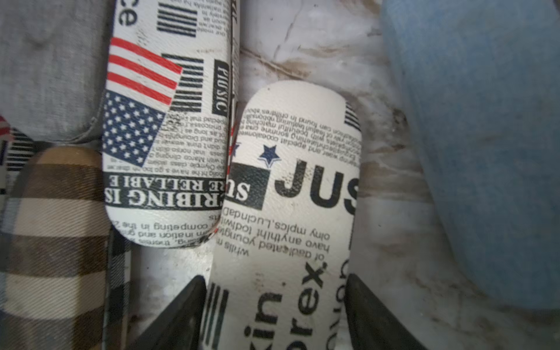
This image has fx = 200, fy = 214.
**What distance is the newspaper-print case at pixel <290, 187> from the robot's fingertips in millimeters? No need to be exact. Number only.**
48

